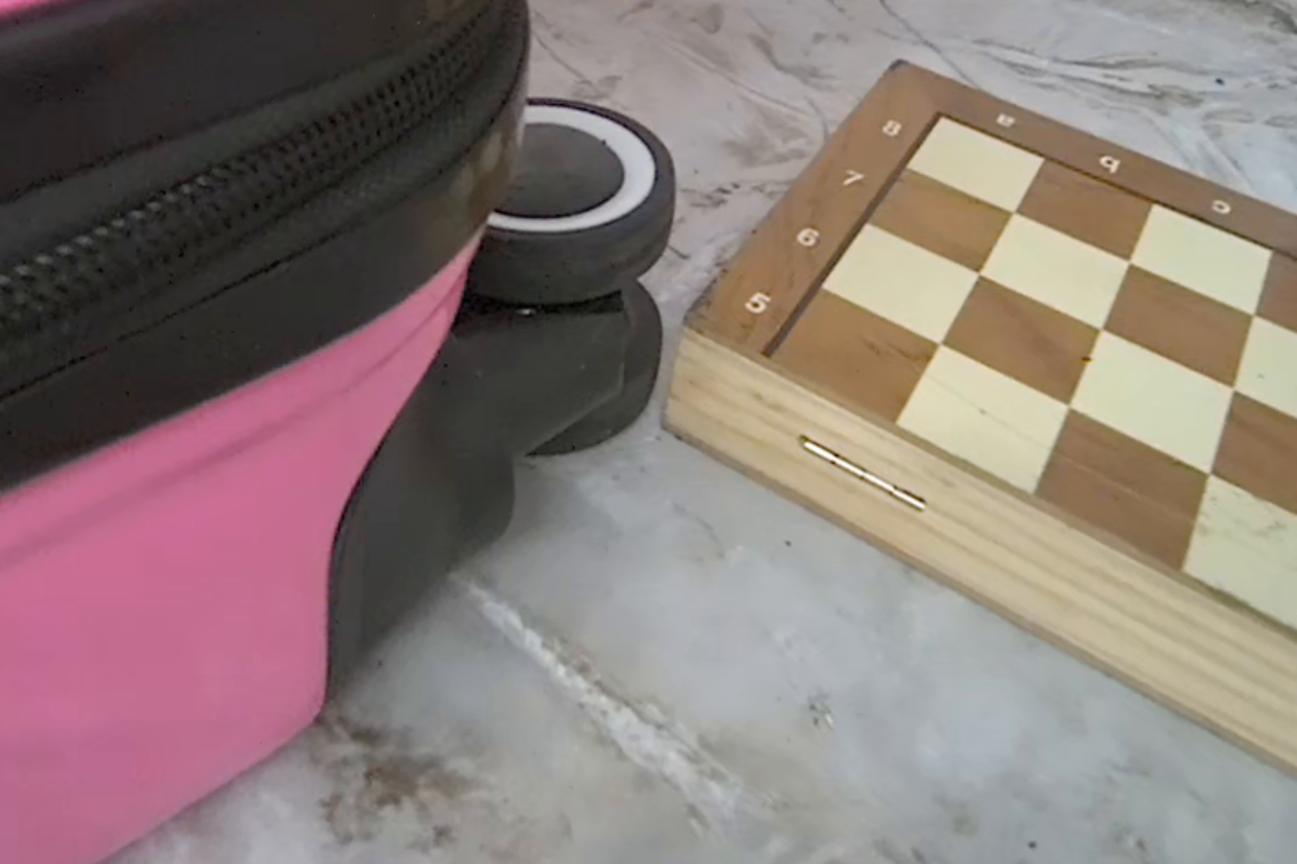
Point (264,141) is 12.1cm above the table.
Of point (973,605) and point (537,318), point (973,605) is lower.
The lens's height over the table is 18.8cm.
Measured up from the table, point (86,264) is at 11.7cm.
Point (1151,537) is 2.7cm above the table.
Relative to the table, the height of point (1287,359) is 3.1cm.
